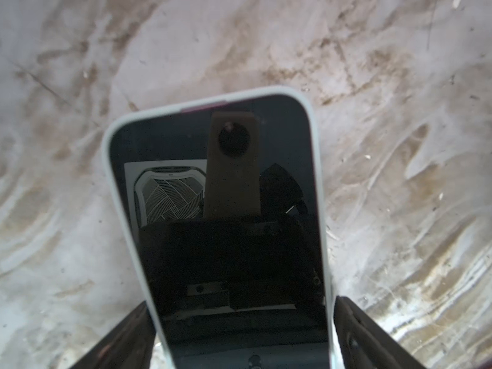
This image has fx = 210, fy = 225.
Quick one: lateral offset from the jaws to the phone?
left: 13 mm
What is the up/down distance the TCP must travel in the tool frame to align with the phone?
up: 19 mm
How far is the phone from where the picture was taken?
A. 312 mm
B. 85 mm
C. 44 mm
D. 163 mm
B. 85 mm
